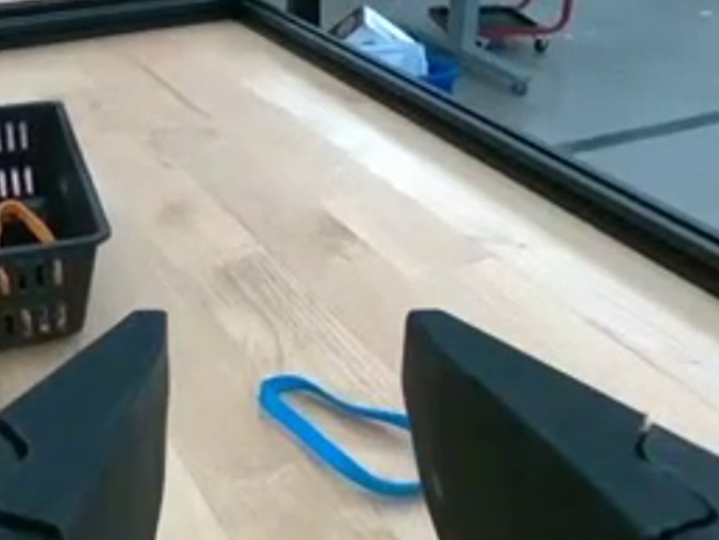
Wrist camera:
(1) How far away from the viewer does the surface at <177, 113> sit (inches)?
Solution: 23.1 inches
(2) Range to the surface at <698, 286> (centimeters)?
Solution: 44.7 centimeters
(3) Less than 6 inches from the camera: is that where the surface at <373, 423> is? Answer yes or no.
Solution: No
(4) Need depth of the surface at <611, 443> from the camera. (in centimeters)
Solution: 7.7 centimeters
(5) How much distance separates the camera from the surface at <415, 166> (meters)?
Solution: 0.543 meters
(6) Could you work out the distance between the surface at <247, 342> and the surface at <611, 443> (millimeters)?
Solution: 310 millimeters
